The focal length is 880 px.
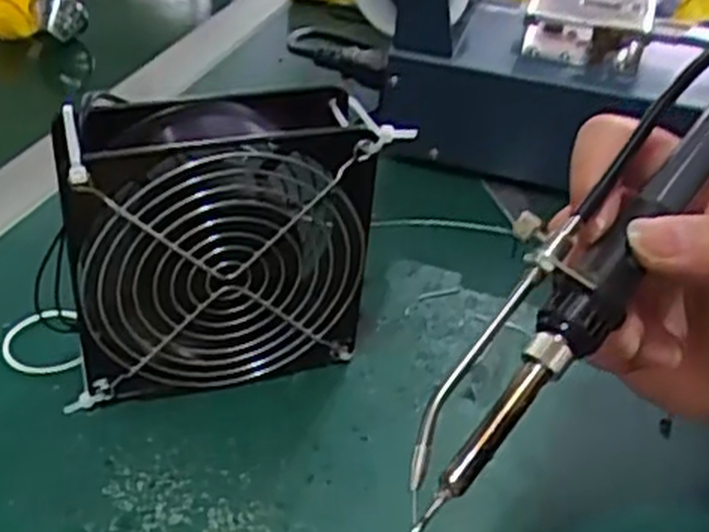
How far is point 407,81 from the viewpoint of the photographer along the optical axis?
0.502 m

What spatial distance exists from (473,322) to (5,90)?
0.449 meters

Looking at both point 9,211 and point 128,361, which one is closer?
point 128,361

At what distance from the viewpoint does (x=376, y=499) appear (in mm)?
347

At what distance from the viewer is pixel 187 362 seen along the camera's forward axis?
0.370 metres

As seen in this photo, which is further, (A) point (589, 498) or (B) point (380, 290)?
(B) point (380, 290)

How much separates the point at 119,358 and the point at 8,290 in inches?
3.59

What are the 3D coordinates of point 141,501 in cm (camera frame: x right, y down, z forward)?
(-8.3, 9.2, 33.7)

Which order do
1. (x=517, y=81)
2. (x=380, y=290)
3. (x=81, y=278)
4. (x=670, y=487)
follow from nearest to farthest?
(x=81, y=278), (x=670, y=487), (x=380, y=290), (x=517, y=81)

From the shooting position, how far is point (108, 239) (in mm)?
320

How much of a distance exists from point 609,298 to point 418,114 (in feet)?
0.883

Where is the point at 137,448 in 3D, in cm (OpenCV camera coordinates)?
(-9.0, 7.5, 35.8)

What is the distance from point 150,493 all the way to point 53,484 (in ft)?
0.126

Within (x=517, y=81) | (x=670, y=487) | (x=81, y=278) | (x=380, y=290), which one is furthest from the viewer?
(x=517, y=81)

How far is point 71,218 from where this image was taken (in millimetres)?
312

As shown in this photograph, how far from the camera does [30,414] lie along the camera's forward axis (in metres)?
0.367

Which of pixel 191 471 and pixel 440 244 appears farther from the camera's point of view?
pixel 440 244

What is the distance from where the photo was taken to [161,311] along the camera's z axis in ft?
1.144

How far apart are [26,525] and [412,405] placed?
0.543ft

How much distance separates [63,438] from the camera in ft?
1.179

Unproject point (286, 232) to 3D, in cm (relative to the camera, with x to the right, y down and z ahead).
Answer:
(-2.7, -1.3, 34.3)

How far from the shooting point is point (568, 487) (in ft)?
1.170

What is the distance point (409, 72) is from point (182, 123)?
0.692 ft
